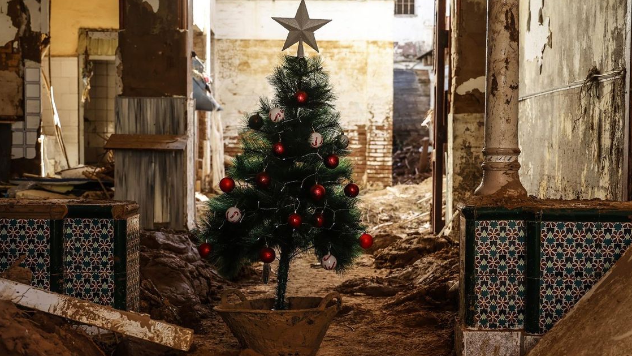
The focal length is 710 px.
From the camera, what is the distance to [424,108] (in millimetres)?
23781

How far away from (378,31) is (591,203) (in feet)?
44.1

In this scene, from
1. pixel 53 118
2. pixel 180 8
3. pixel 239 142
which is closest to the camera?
pixel 239 142

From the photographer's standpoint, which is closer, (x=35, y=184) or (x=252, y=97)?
(x=35, y=184)

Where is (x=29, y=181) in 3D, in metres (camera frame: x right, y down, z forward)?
(-3.70, 0.04, 9.12)

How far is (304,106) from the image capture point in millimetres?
4866

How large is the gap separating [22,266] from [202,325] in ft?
5.86

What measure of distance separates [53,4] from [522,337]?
12.4 m

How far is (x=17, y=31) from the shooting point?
9441mm

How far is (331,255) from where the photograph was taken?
187 inches

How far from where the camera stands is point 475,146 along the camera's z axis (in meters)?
9.00

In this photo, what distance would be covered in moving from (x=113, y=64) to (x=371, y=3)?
6.33m

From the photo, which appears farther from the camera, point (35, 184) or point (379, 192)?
point (379, 192)

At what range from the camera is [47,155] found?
39.1 feet

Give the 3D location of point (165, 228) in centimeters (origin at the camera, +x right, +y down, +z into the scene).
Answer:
(-183, 61, 859)

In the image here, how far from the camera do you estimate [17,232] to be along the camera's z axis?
4309 millimetres

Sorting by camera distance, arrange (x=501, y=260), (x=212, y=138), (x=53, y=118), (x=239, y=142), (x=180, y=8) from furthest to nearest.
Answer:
(x=212, y=138) > (x=53, y=118) > (x=180, y=8) > (x=239, y=142) > (x=501, y=260)

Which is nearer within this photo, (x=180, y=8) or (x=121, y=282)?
(x=121, y=282)

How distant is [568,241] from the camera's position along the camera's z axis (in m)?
4.25

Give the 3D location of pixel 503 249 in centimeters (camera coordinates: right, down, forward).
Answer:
(113, 43, 430)

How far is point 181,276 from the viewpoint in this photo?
6.36m

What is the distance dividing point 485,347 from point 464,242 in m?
0.65

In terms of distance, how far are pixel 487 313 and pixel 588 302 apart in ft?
1.94
